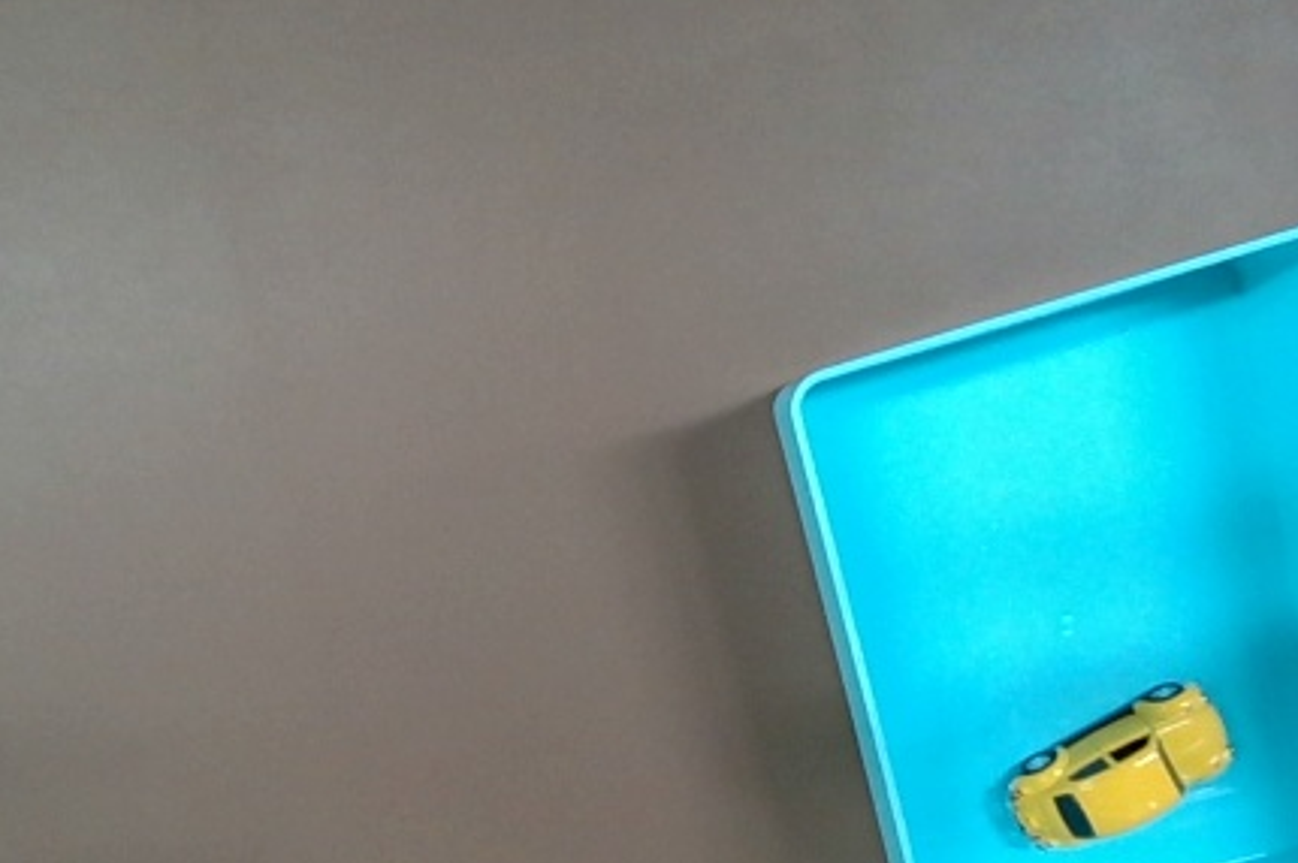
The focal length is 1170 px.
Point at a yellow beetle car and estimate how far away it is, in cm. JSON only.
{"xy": [1118, 773], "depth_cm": 55.1}
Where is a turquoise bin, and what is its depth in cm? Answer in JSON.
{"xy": [1079, 502], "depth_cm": 56.0}
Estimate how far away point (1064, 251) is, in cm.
53.5
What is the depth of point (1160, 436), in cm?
55.3
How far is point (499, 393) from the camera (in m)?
0.554
